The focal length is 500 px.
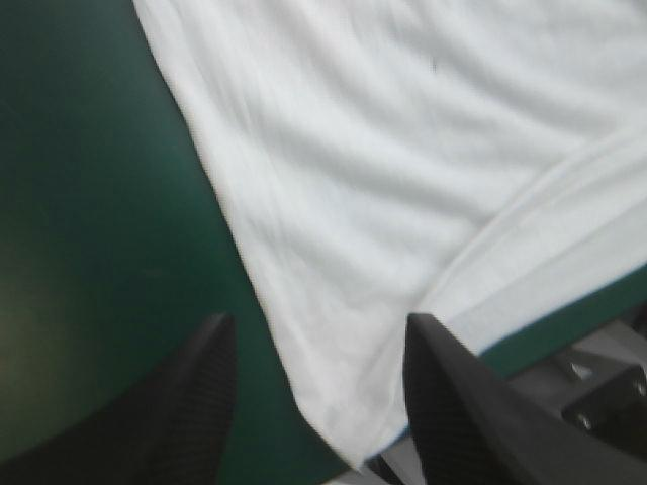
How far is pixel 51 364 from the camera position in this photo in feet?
0.737

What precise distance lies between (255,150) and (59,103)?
85 mm

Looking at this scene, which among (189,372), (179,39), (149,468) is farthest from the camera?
(179,39)

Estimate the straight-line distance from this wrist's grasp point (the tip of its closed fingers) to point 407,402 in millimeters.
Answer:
22

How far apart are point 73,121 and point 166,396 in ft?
0.571

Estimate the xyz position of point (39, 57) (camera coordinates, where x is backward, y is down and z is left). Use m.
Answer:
(-0.212, -0.068, 0.117)

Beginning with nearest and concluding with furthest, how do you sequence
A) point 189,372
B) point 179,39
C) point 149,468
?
1. point 149,468
2. point 189,372
3. point 179,39

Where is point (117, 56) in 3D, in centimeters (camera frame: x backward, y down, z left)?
(-21.8, -7.0, 8.7)

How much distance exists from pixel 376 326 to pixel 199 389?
172mm

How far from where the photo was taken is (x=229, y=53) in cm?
21.7

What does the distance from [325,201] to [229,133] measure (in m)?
0.056

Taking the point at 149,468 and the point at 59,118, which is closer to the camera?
the point at 149,468

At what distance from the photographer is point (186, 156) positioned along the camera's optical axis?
0.228 metres

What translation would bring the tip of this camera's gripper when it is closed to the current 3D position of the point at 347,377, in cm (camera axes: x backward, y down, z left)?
(-13.1, 4.9, -1.2)

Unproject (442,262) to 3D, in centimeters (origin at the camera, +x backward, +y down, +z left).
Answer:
(-25.8, 2.3, -6.3)

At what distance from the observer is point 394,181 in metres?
0.250

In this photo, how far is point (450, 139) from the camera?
255 millimetres

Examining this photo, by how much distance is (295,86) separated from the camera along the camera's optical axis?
232mm

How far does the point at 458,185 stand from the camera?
0.847 feet

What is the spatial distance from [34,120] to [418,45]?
0.580ft

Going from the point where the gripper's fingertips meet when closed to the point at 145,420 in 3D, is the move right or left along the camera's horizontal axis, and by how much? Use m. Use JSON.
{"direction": "left", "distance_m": 0.027}

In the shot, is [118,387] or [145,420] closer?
[145,420]

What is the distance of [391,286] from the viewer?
9.93 inches

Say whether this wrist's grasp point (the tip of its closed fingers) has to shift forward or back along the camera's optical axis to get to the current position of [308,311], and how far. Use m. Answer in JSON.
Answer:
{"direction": "forward", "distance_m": 0.124}

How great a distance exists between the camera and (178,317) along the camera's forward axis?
0.234m

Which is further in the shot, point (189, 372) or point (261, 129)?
point (261, 129)

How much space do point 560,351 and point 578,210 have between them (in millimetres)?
78
